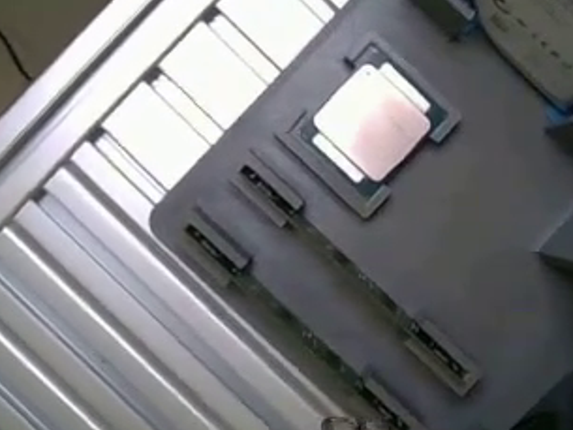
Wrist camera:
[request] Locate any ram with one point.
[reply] <350, 276>
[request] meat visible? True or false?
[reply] False
